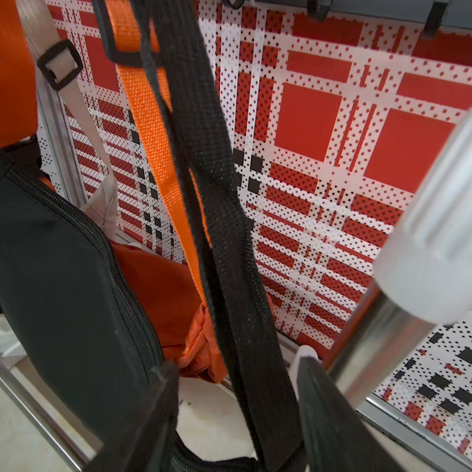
Operator: For alignment with the black strap near (279, 413), what lateral step should the arm take?
Robot: right by 0.02 m
Operator: Please report the up or down distance, in the wrist camera image, between the gripper's pointing line and the black strap near (279, 413).
Robot: down by 0.04 m
